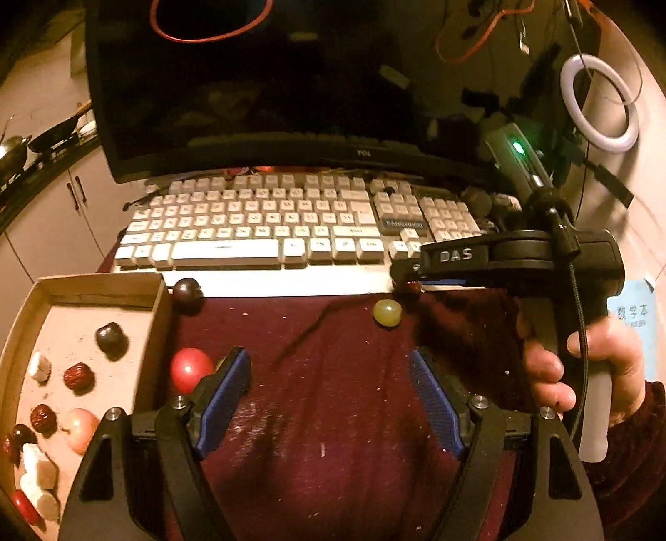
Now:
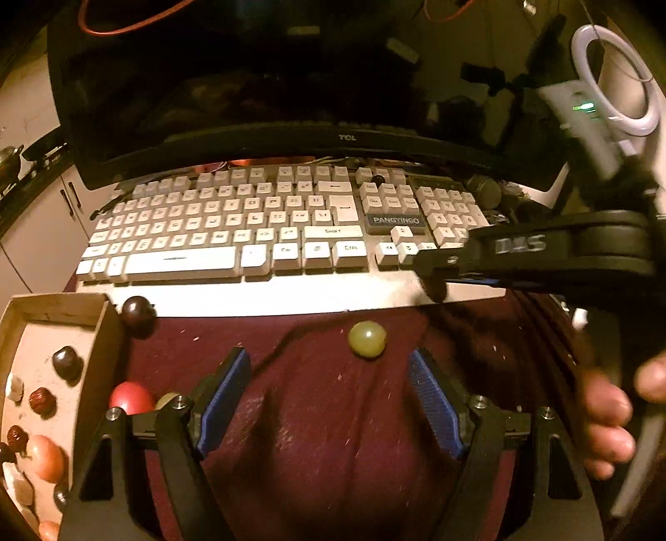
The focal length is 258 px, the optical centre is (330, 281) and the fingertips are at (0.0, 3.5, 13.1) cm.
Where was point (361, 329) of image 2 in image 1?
[383, 304]
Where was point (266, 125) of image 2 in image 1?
[285, 136]
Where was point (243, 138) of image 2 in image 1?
[266, 147]
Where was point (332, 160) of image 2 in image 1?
[345, 171]
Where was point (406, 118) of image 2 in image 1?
[409, 135]
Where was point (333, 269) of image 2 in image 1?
[356, 261]
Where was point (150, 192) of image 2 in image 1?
[187, 188]
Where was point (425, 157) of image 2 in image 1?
[426, 171]
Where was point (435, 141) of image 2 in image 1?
[434, 157]
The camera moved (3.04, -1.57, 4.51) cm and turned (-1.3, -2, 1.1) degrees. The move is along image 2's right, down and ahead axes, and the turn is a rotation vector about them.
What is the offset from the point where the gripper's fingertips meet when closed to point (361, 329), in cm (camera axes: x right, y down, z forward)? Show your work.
Same point in image 1: (383, 304)
Lens distortion: small
With the camera's turn undone = (383, 304) rotated by (1.3, 2, -1.1) degrees = (393, 297)
Shift in x = 393 - 361 = 32 px
Pixels from centre = 393 - 330 = 63 px
Depth = (focal length × move right - pixels from centre × move ahead) / shift = (258 × 3.04 - 63 × 4.51) / 32 = (784.32 - 284.13) / 32 = 500.19 / 32 = 15.6 cm
Right of the camera = (x - centre x) × depth / focal length = (361 - 330) × 15.6 / 258 = 1.9 cm
Down from the camera = (y - centre y) × depth / focal length = (329 - 281) × 15.6 / 258 = 2.9 cm
From the fingertips = (right, down, depth) - fingertips = (1.9, 2.9, 15.6) - (0.0, 3.5, 13.1) = (1.9, -0.6, 2.5) cm
Between the fingers? no
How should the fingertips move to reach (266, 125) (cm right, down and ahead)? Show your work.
Same point in image 1: (285, 136)
Lens distortion: too large to triangulate
Depth ≈ 22.0 cm
Right of the camera ≈ -6.5 cm
Down from the camera ≈ -15.7 cm
From the fingertips = (right, down, depth) - fingertips = (-6.5, -15.7, 22.0) - (0.0, 3.5, 13.1) = (-6.5, -19.2, 8.9) cm
Between the fingers? no
